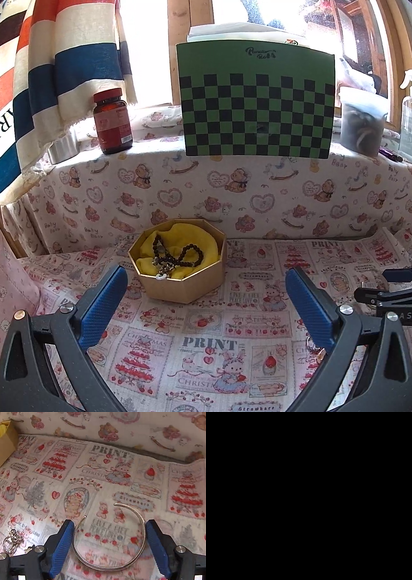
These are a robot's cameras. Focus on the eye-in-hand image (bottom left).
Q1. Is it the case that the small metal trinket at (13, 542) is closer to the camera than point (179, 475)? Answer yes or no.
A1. yes

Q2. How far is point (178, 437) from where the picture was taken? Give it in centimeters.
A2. Somewhere near 14.0 centimeters.

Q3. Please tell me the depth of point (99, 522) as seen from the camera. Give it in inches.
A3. I'd say 5.2 inches.

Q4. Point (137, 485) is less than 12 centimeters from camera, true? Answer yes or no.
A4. no

